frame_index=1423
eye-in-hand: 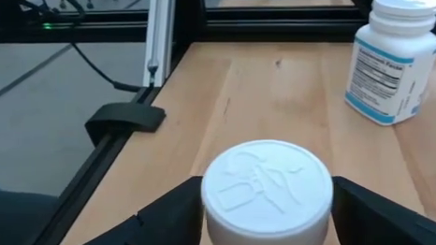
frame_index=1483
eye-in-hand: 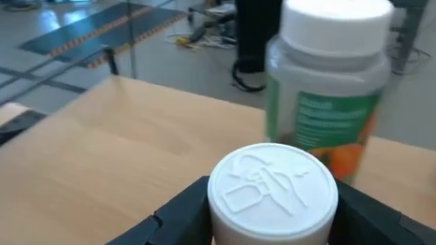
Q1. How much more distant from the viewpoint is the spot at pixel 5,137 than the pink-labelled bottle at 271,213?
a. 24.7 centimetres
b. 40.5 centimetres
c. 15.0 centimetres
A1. b. 40.5 centimetres

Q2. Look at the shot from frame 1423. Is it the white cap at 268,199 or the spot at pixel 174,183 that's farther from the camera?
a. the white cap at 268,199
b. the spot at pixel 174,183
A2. b. the spot at pixel 174,183

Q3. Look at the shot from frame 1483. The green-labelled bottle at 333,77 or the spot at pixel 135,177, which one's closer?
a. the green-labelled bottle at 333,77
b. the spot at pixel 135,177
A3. a. the green-labelled bottle at 333,77

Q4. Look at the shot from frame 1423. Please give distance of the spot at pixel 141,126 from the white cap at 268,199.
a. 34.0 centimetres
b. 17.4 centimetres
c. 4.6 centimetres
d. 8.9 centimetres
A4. b. 17.4 centimetres

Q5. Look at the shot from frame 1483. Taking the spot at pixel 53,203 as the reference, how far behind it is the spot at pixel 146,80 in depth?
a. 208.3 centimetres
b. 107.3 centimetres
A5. a. 208.3 centimetres

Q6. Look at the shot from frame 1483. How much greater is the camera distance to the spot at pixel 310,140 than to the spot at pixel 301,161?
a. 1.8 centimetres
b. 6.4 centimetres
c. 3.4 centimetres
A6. b. 6.4 centimetres

